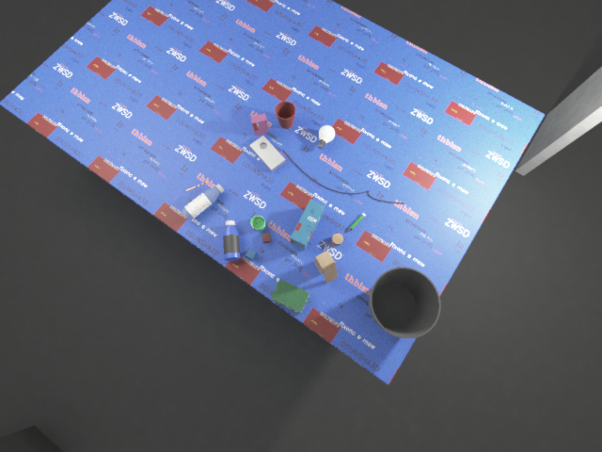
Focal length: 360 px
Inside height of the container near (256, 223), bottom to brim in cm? 2.5 cm.
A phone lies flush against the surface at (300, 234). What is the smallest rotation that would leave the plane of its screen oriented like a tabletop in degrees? 0°.
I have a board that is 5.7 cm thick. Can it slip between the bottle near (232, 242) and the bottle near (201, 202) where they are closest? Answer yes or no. Yes.
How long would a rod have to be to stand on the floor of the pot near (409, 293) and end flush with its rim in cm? 13.8 cm.
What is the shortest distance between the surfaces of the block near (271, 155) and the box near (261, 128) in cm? 1.6 cm.
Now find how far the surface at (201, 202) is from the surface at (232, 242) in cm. 17.4 cm.
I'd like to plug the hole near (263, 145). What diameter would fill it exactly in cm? 2.8 cm.
